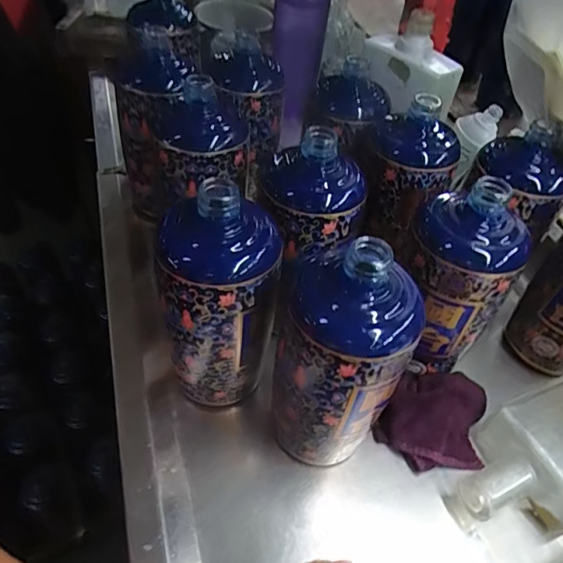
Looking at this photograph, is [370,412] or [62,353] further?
[62,353]

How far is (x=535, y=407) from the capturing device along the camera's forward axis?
0.373m

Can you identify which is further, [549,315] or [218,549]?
[549,315]

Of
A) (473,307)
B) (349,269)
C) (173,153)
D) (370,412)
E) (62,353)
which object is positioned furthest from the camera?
(62,353)

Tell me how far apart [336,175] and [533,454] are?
248 millimetres

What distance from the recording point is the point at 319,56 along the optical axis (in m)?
0.708

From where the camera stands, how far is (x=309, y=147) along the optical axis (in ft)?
1.141

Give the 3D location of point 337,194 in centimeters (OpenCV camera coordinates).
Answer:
(4.1, -6.4, 35.2)

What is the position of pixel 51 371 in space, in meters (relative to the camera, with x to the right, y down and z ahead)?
(-0.421, 0.166, 0.874)

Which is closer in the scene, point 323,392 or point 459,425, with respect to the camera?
point 323,392

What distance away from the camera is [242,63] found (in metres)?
0.474

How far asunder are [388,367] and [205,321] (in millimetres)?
116

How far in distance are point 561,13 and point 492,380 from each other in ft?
1.073

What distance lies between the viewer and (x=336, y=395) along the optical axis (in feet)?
0.924

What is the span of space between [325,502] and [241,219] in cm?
21.6

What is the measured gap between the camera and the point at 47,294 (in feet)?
3.352

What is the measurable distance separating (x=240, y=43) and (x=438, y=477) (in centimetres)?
43.3

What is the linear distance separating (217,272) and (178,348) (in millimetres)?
73

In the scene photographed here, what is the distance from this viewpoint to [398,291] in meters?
0.267

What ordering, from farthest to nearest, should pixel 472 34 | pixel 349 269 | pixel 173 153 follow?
1. pixel 472 34
2. pixel 173 153
3. pixel 349 269

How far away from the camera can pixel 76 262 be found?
106.1cm

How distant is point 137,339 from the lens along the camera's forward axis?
565mm

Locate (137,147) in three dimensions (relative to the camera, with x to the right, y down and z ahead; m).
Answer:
(-0.143, -0.133, 0.475)
